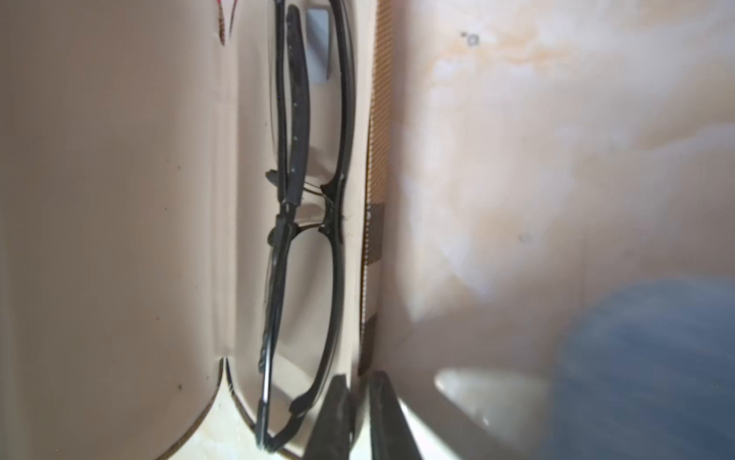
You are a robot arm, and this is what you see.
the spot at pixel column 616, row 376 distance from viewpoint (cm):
7.1
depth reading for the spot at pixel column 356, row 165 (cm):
9.3
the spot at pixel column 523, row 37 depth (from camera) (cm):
7.7
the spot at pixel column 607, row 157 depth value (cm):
7.0
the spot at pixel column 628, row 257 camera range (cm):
6.9
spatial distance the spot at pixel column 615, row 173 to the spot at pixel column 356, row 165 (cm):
6.4
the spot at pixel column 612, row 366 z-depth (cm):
7.1
